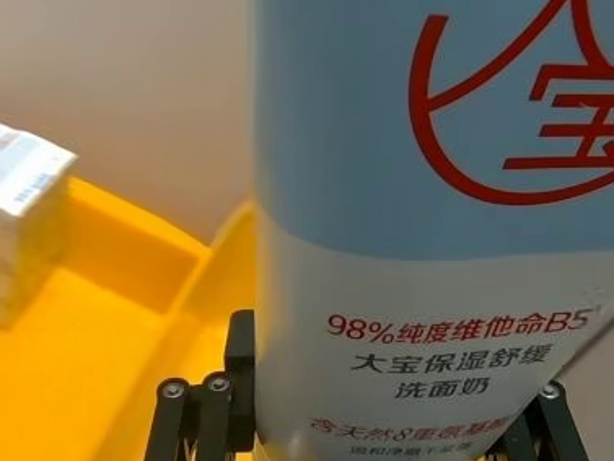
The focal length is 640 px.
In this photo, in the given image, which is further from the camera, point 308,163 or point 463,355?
point 463,355

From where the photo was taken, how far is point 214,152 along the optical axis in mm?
389

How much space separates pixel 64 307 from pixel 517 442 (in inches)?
13.36

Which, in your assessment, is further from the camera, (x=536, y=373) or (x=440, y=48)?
(x=536, y=373)

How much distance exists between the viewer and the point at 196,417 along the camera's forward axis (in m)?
0.146

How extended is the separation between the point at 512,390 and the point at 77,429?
316 millimetres

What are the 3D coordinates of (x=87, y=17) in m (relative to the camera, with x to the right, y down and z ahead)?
(-0.125, -0.121, 0.360)

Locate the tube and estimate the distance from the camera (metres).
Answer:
[510, 142], 0.066 metres

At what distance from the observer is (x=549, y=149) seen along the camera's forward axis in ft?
0.221

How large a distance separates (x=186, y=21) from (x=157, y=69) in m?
0.037

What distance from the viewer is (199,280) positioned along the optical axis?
13.07 inches

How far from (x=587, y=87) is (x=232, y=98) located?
31.5cm

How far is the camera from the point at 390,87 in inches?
2.41

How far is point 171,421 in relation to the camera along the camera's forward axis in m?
0.142

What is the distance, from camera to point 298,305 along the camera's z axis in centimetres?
9.2

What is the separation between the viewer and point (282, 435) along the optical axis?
128 mm

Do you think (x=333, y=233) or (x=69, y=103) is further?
(x=69, y=103)

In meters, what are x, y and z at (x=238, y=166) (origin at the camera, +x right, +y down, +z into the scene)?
(-0.042, -0.039, 0.390)
